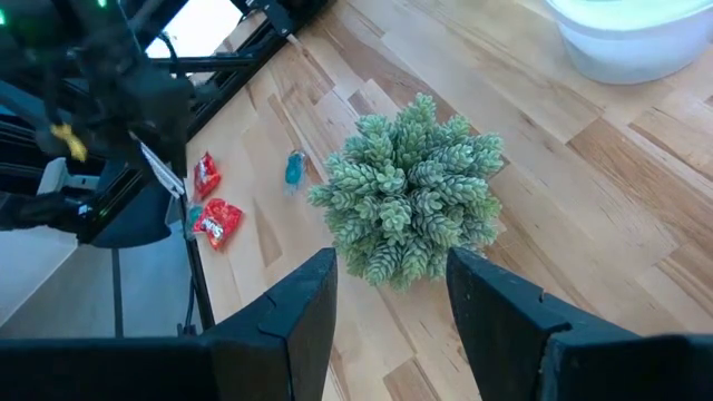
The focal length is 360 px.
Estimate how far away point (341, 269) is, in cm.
40.5
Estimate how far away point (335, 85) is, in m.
0.522
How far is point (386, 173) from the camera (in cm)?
25.1
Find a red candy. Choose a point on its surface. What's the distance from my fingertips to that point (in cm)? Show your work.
Where the fingertips would meet: at (397, 262), depth ≈ 10.9 cm
Red candy: at (218, 218), depth ≈ 53.7 cm
Forward = object depth - fingertip depth = 53.7 - 10.9 = 42.8 cm
Right of the fingertips ≈ -22.5 cm
Down from the fingertips ≈ 0.8 cm
Straight-line distance = sqrt(forward^2 + right^2 + down^2) = sqrt(42.8^2 + (-22.5)^2 + 0.8^2) = 48.4 cm
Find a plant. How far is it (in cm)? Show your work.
Pixel: (412, 205)
Edge pixels: (334, 234), (502, 142)
Apparent size = sqrt((502 - 334)^2 + (234 - 142)^2) = 192 px
True size ≈ 14.1 cm
Distance from the camera = focal length * true size / apparent size = 360 * 14.1 / 192 = 26.4 cm
